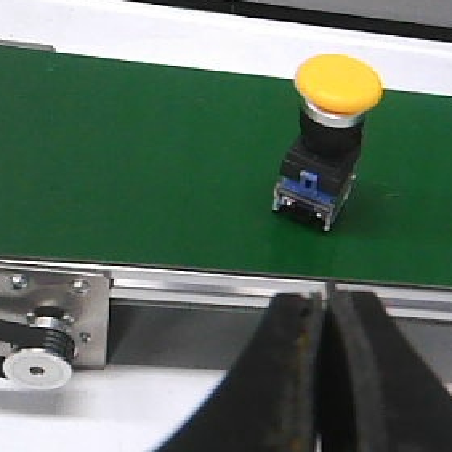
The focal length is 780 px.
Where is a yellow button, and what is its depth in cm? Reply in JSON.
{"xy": [342, 85], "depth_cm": 32.8}
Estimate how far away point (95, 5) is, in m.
0.601
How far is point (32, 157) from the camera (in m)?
0.371
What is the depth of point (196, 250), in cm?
34.5
